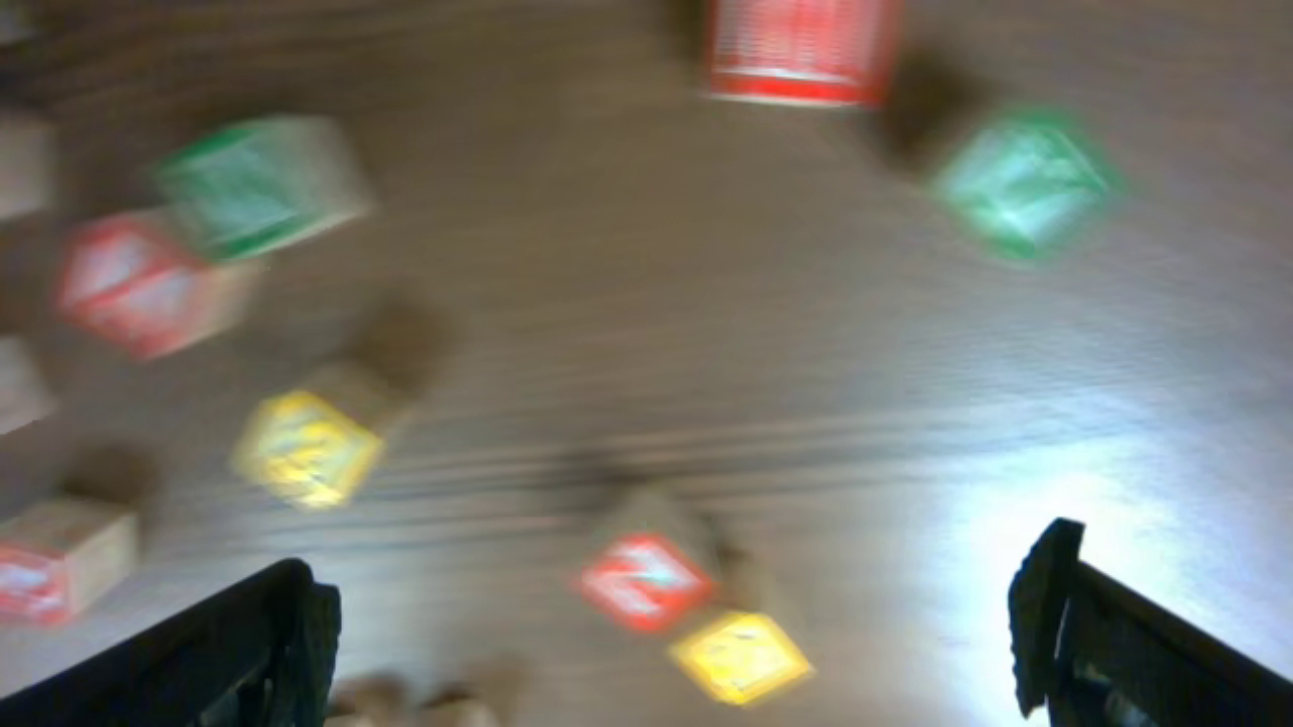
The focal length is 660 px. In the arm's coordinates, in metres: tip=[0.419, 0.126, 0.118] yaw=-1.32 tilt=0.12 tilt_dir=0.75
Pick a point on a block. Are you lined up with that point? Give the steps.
Block: pixel (69, 544)
Where the gripper would land: (665, 347)
Gap right in the picture ≈ -0.202 m
Gap up in the picture ≈ -0.067 m
Picture right, in the arm's axes = (cos(yaw), sin(yaw)) = (cos(-1.32), sin(-1.32)) = (0.248, -0.969)
Picture up, in the arm's axes = (-sin(yaw), cos(yaw)) = (0.969, 0.248)
Move = gap right · picture right + gap up · picture up = -0.202 · (0.248, -0.969) + (-0.067) · (0.969, 0.248) = (-0.115, 0.179) m
Goal = tip + move = (0.419, 0.126) + (-0.115, 0.179) = (0.304, 0.305) m
Distance to move = √((-0.115)² + 0.179²) = 0.213 m
Lined up (within 0.02 m)? 0.213 ≥ 0.02, so no
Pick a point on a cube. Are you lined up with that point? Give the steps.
Cube: pixel (320, 427)
Where the gripper would land: (665, 347)
Gap right in the picture ≈ -0.101 m
Gap up in the picture ≈ -0.017 m
Picture right, in the arm's axes = (cos(yaw), sin(yaw)) = (cos(-1.32), sin(-1.32)) = (0.248, -0.969)
Picture up, in the arm's axes = (-sin(yaw), cos(yaw)) = (0.969, 0.248)
Move = gap right · picture right + gap up · picture up = -0.101 · (0.248, -0.969) + (-0.017) · (0.969, 0.248) = (-0.042, 0.094) m
Goal = tip + move = (0.419, 0.126) + (-0.042, 0.094) = (0.377, 0.220) m
Distance to move = √((-0.042)² + 0.094²) = 0.103 m
Lined up (within 0.02 m)? 0.103 ≥ 0.02, so no
